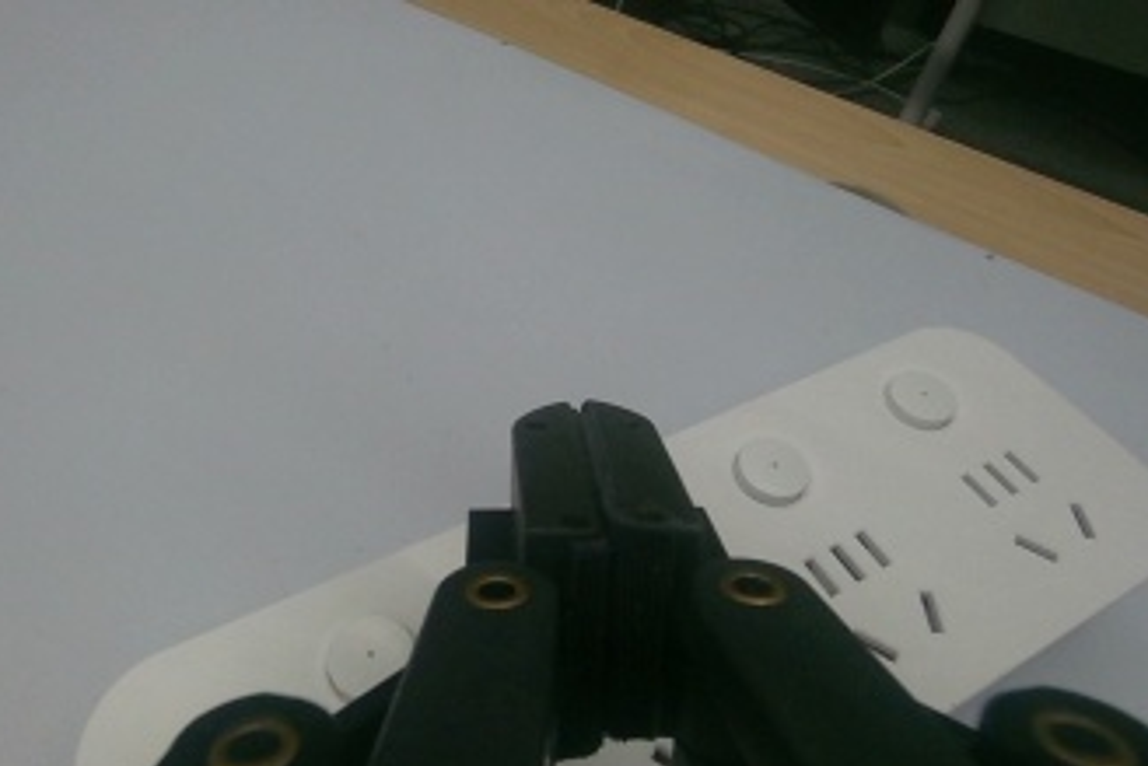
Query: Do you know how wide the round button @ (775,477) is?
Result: 0.6 inches
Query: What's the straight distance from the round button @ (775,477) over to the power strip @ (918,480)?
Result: 1.2 inches
